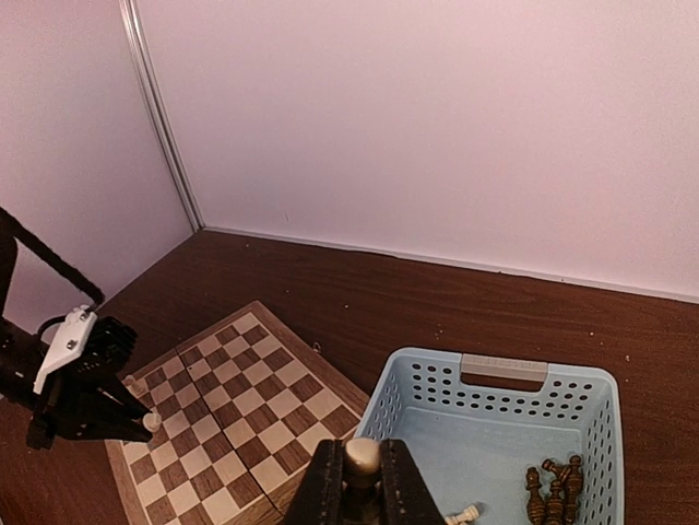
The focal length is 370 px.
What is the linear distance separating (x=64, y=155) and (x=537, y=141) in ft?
2.756

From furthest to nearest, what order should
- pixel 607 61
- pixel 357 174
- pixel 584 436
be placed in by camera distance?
pixel 357 174, pixel 607 61, pixel 584 436

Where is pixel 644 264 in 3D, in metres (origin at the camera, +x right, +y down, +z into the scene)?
(0.429, 0.007, 0.432)

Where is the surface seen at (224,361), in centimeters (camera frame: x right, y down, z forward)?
(-16.5, 12.8, 43.7)

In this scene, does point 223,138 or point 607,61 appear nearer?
point 607,61

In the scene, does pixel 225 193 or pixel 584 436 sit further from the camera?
pixel 225 193

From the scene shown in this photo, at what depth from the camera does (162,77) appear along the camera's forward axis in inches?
26.94

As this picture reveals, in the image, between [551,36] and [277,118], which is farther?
[277,118]

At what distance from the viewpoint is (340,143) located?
0.582 m

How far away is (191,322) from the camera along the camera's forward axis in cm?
55.8

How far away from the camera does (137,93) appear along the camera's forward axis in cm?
68.8

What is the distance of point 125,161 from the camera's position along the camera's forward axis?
0.703 metres

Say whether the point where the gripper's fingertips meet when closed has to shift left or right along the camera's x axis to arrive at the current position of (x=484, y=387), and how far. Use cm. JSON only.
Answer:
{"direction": "right", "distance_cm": 11.9}

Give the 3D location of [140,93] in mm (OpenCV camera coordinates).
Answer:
(-495, -382, 698)

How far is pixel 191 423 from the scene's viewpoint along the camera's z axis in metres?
0.360

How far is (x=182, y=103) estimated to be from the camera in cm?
69.7

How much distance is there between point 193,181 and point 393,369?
0.714 metres

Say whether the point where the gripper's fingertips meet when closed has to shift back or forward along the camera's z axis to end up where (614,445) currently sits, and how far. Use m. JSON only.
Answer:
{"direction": "forward", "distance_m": 0.117}

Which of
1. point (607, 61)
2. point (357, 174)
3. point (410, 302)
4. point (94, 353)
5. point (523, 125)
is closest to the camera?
point (94, 353)

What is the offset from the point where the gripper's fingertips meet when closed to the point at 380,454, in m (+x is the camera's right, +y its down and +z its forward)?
(0.005, -0.008, -0.011)

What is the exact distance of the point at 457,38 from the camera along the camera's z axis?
1.340ft

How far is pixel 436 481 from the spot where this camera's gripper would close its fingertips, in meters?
0.260

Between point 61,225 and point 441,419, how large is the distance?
0.761 meters

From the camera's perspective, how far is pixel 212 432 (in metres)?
0.348

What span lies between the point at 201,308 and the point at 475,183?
0.478 metres

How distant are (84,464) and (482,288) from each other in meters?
0.602

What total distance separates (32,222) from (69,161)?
0.146 meters
